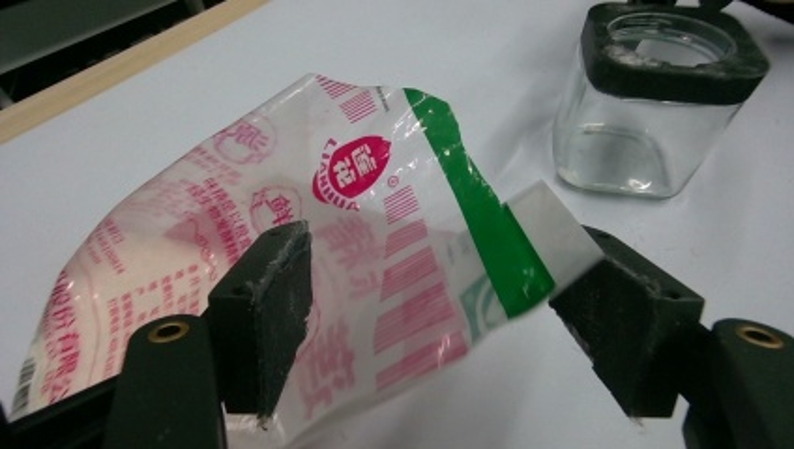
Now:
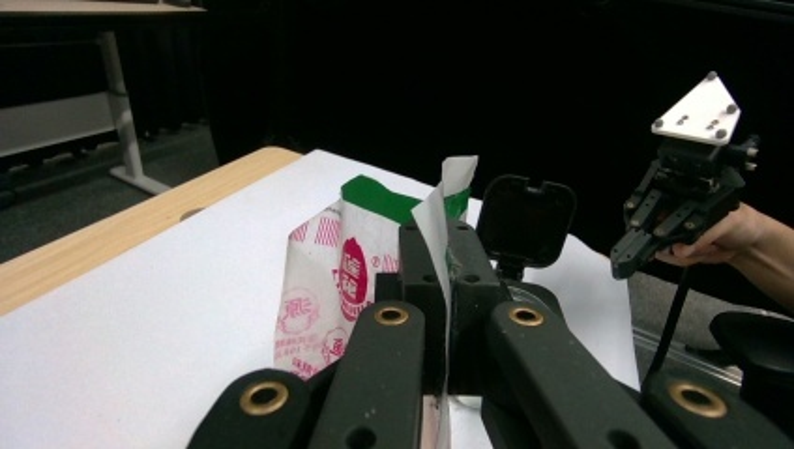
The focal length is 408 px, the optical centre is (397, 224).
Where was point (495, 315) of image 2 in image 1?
on the gripper
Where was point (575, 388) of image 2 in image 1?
on the gripper
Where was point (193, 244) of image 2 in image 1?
[240, 45]
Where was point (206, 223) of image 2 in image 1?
[254, 25]
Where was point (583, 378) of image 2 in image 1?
on the gripper
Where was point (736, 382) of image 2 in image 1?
out of view
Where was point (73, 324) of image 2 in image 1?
[121, 122]
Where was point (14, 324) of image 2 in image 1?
[66, 123]
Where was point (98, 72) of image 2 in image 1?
out of view
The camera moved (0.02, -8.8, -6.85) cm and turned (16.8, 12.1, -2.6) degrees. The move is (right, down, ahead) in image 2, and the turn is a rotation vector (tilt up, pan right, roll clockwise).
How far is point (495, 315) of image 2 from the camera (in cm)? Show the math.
Same point in image 1: it moves with the camera, so can't triangulate
Depth: about 7.3 cm
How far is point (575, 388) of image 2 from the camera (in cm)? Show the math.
Same point in image 1: it moves with the camera, so can't triangulate
Depth: about 5.5 cm
